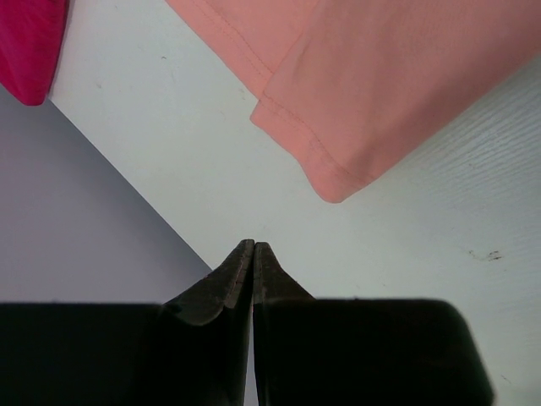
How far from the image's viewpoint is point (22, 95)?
1.212 ft

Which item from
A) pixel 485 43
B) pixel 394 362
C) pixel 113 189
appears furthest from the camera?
pixel 113 189

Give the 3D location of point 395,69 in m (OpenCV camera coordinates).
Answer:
(0.065, -0.071, 0.167)

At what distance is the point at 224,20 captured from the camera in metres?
0.209

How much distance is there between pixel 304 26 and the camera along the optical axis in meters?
0.182

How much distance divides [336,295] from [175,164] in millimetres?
200

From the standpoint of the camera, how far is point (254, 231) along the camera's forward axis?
1.042 ft

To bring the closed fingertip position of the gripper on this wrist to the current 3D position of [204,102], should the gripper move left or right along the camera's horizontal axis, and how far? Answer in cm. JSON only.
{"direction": "left", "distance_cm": 4.3}

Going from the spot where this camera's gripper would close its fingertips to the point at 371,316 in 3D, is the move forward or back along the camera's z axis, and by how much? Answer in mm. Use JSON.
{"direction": "back", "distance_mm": 115}

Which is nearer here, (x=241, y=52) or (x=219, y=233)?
(x=241, y=52)

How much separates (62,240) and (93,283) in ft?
0.213

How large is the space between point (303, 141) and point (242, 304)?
0.523 ft

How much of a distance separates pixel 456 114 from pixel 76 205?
1.404ft

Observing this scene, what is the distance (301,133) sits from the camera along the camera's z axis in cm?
22.1

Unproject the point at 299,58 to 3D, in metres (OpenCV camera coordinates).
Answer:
(0.019, -0.088, 0.195)

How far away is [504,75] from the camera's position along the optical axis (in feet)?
0.473

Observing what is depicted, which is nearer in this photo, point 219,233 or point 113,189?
point 219,233

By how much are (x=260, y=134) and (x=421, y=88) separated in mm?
116

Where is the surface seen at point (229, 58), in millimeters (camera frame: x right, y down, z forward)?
(-26, -102, 223)

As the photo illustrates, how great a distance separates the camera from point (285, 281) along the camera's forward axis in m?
0.095

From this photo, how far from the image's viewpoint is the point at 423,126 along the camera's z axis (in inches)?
6.83

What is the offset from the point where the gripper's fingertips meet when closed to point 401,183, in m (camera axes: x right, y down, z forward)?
(0.089, -0.032, 0.055)

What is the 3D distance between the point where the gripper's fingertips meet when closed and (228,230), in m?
0.196

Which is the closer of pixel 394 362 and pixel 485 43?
pixel 394 362

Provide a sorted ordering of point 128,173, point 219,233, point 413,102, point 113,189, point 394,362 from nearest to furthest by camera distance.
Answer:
point 394,362
point 413,102
point 219,233
point 128,173
point 113,189

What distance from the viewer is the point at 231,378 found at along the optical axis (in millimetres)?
66

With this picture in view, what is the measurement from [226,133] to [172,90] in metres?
0.059
